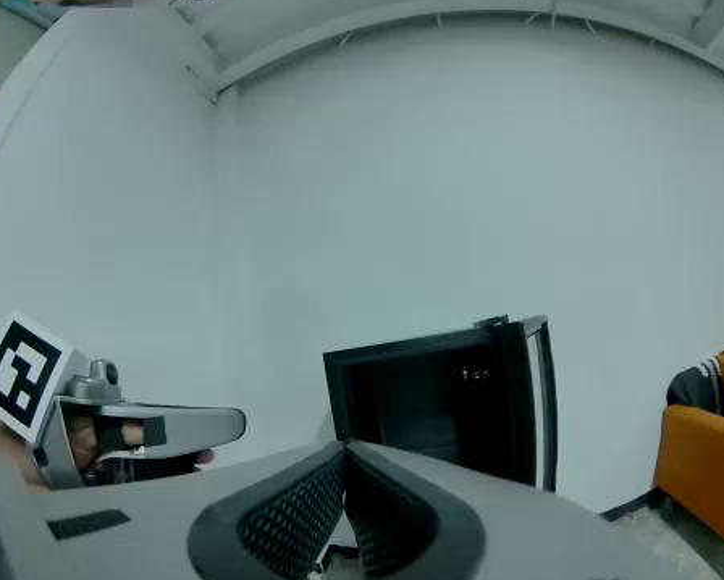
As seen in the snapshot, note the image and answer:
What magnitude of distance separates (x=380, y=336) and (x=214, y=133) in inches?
57.25

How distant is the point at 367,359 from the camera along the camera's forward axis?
47.8 centimetres

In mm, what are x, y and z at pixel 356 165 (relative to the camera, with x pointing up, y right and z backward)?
(507, -19, -948)

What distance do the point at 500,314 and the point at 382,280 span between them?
16.41 inches

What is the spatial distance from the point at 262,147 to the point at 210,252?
0.577 metres

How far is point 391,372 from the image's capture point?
743mm

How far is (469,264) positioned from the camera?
0.801m

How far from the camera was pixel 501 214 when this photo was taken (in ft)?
2.613

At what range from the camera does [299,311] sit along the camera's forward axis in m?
0.908

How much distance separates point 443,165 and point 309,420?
1110 mm

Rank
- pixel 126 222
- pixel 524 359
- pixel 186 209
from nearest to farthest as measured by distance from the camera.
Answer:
1. pixel 524 359
2. pixel 126 222
3. pixel 186 209

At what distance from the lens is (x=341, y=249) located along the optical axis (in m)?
0.904

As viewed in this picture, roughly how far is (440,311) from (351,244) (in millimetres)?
395

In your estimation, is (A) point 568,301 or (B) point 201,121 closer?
(A) point 568,301

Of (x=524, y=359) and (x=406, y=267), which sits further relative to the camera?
(x=406, y=267)

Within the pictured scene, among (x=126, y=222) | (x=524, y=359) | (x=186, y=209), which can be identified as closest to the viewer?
(x=524, y=359)

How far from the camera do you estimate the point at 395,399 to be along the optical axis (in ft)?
2.382

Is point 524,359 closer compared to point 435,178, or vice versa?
point 524,359

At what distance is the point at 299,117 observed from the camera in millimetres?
1074

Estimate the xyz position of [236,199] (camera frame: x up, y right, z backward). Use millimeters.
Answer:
(437, -581, -1045)

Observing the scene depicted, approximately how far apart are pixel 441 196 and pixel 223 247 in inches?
36.91

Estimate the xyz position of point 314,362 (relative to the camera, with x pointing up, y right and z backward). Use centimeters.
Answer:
(-27.2, -17.9, -87.6)

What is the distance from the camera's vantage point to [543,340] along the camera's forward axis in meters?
0.635
